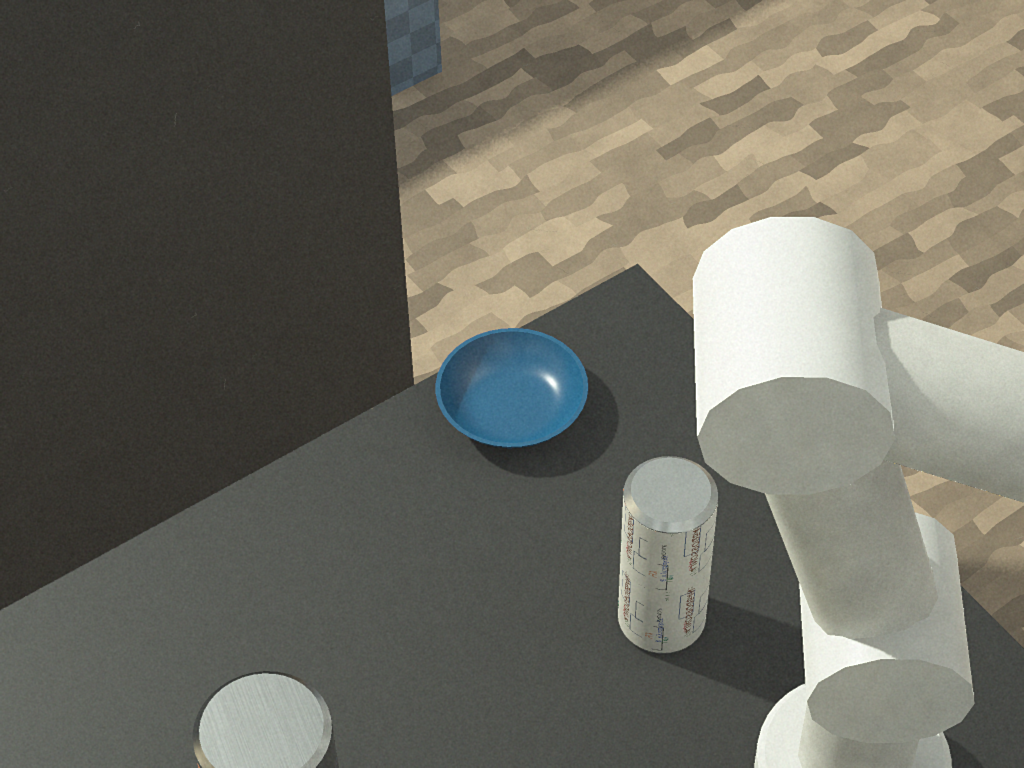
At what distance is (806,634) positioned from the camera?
3.599 feet

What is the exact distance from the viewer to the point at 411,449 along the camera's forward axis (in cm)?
139.4

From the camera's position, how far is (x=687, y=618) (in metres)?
1.266

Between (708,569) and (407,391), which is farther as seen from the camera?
(407,391)

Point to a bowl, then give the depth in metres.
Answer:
(511, 387), 1.420 metres

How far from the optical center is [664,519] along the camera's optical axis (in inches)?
46.95

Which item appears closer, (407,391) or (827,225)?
(827,225)

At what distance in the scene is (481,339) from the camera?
142.4 cm

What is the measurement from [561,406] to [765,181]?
1.257 meters

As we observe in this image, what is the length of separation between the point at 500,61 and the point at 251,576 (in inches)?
59.64

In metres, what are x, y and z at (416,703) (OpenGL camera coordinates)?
(-0.057, -0.189, -1.275)

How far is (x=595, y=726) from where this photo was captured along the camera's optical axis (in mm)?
1264

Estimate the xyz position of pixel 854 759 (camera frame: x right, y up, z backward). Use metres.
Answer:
(0.183, -0.201, -1.152)

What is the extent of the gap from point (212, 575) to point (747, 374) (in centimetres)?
54.1

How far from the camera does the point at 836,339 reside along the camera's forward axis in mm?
896

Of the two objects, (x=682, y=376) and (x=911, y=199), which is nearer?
(x=682, y=376)

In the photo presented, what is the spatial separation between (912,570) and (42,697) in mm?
542

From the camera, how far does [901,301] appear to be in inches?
97.68
